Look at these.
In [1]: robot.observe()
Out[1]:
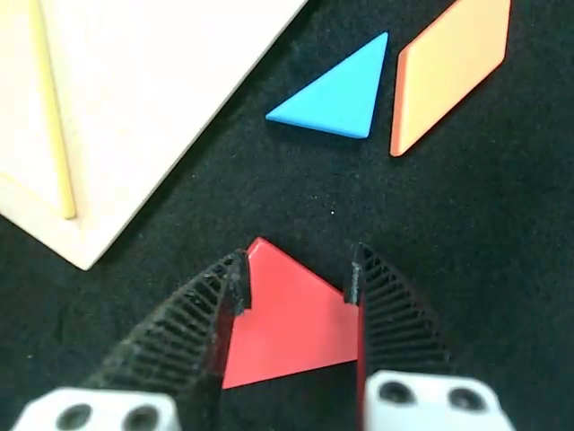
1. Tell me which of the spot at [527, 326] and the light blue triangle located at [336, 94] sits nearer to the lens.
The light blue triangle located at [336, 94]
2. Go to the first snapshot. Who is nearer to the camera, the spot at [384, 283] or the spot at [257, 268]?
The spot at [384, 283]
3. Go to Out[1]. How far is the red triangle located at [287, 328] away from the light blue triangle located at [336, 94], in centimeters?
Approximately 8.1 cm
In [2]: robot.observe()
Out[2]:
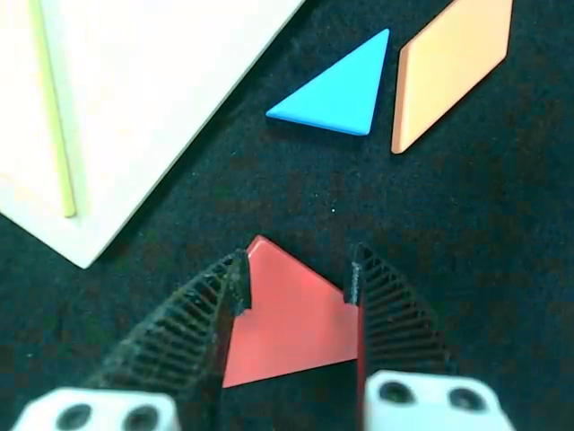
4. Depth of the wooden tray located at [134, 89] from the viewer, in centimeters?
Approximately 12.9 cm
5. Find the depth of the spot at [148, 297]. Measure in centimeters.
Approximately 13.9 cm
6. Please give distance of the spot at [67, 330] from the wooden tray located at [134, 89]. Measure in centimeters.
Approximately 8.3 cm
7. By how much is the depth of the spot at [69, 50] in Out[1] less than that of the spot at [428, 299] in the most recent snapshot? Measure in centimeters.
2.9 cm
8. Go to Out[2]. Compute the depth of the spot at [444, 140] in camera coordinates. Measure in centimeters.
Approximately 14.6 cm
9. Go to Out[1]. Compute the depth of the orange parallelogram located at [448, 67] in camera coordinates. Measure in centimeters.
Approximately 13.6 cm
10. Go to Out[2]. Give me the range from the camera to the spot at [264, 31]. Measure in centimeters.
Approximately 13.0 cm
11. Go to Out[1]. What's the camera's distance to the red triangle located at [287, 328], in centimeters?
Approximately 14.2 cm
